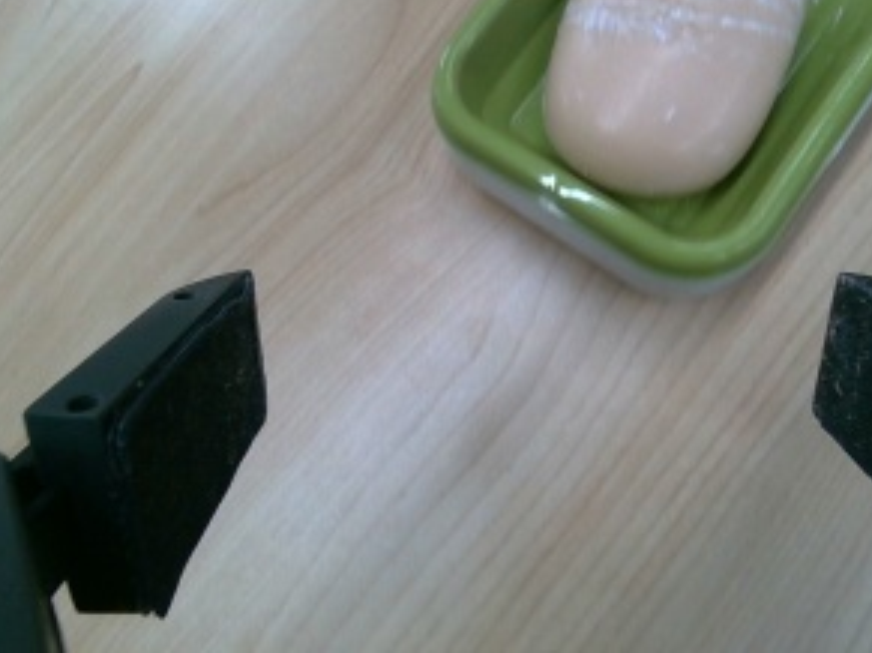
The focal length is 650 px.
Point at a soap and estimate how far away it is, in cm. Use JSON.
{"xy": [675, 55], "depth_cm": 15.5}
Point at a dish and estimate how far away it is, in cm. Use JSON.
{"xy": [498, 145], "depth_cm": 16.1}
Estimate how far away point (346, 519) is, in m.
0.18
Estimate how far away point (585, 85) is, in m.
0.16
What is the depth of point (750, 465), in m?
0.17
